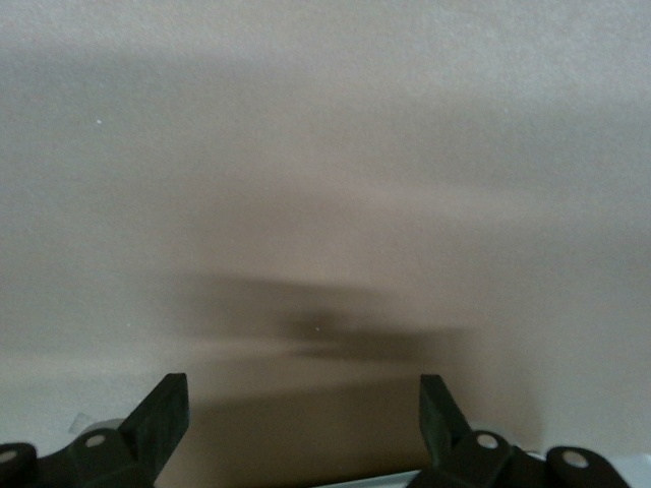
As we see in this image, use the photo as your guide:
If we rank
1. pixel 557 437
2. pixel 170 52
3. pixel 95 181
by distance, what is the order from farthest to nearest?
pixel 557 437
pixel 95 181
pixel 170 52

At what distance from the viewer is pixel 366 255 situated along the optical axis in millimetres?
176

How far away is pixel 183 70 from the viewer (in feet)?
0.470

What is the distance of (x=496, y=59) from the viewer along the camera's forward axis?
140 millimetres

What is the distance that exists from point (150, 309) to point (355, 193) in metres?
0.114

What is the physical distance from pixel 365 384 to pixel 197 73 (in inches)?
6.55

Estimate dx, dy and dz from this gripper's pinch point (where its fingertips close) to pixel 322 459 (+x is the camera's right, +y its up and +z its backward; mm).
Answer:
(7, -65, -72)

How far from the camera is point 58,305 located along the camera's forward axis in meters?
0.190

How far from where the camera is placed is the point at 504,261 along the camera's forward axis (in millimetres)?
176

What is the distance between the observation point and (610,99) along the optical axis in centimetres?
14.6

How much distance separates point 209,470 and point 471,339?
0.586 feet

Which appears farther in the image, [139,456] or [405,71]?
[405,71]

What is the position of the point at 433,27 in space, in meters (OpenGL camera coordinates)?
(0.037, 0.077, -0.136)

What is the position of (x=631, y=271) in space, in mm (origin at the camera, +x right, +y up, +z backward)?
(138, -11, -178)

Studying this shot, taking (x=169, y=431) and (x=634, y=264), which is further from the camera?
(x=634, y=264)

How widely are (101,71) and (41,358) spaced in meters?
0.152

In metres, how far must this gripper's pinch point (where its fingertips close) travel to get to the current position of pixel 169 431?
0.053

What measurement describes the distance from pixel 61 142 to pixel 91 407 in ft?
0.488

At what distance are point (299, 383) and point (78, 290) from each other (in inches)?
4.65

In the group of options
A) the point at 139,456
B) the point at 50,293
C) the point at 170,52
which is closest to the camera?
the point at 139,456

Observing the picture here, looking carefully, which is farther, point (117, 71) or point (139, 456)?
point (117, 71)

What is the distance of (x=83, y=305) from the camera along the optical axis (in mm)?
189

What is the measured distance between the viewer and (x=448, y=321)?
7.53 inches

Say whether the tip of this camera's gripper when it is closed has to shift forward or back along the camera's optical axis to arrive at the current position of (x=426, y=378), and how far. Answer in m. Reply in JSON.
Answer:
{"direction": "back", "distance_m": 0.019}

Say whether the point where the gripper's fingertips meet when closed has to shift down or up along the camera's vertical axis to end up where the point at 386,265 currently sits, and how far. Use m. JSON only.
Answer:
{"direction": "up", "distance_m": 0.054}

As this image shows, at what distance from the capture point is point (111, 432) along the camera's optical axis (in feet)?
0.366

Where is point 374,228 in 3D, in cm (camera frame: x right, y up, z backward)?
(2.0, 0.9, -17.0)
